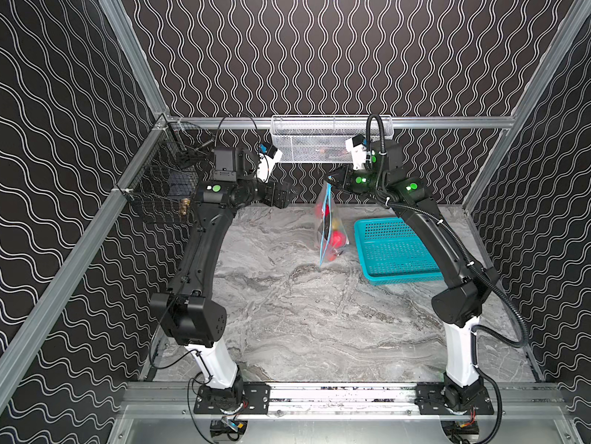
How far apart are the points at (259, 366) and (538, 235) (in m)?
0.935
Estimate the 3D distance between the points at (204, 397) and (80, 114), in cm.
76.2
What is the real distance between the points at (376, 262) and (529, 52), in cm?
78.9
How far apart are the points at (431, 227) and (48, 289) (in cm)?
76.2
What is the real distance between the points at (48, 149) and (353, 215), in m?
0.942
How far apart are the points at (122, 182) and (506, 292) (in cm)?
129.3
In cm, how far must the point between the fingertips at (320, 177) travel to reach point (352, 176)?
11.7
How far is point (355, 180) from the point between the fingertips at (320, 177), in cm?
12.8
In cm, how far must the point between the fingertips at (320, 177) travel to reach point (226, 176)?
26.2
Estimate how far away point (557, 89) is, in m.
0.798
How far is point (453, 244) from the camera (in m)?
0.537
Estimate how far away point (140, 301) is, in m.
0.829
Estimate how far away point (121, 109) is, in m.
0.757
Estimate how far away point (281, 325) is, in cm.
89.7
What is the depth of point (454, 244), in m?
0.539
